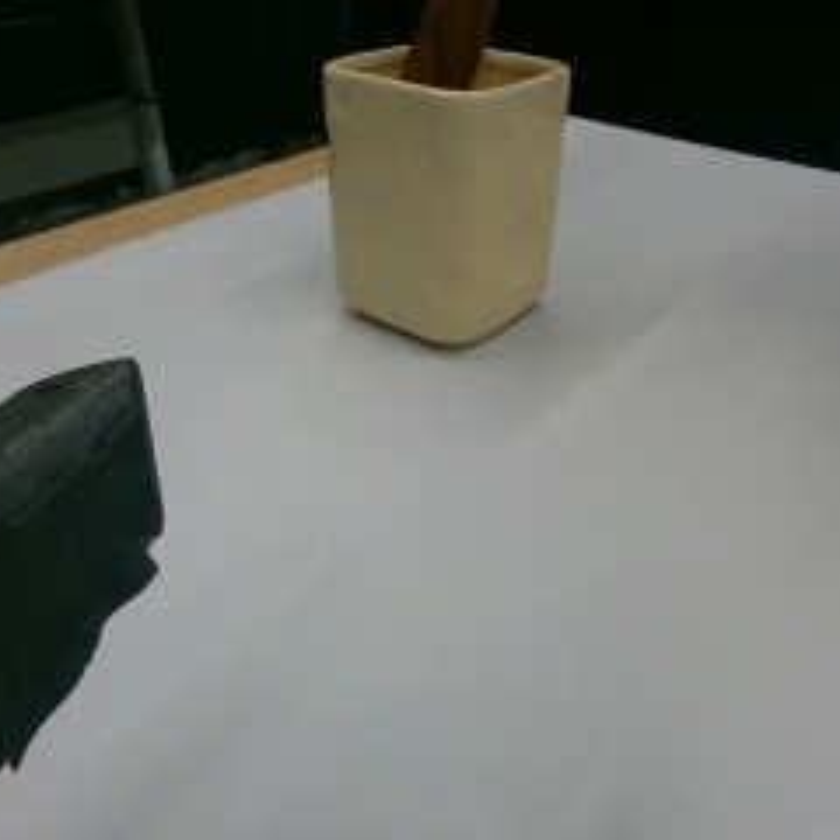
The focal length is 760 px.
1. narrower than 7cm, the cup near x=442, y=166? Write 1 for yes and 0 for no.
0
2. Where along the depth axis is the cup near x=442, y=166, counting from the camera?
The camera is 288mm from the cup near x=442, y=166.
